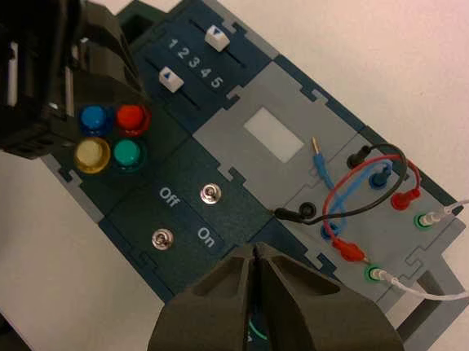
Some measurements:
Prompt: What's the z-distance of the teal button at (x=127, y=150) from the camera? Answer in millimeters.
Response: It's roughly 288 mm from the lens.

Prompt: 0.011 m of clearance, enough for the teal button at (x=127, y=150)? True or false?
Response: false

